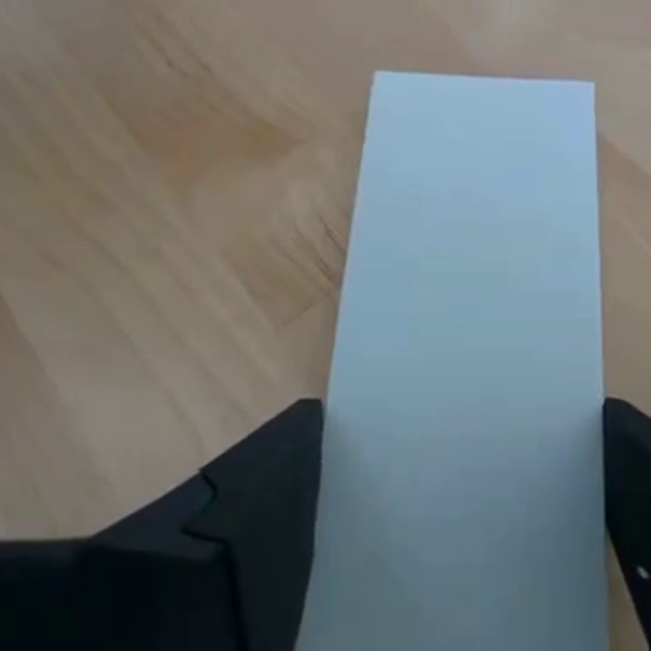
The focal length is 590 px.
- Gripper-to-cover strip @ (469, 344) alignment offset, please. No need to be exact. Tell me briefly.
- 4 millimetres right and 14 millimetres up, then it's aligned.
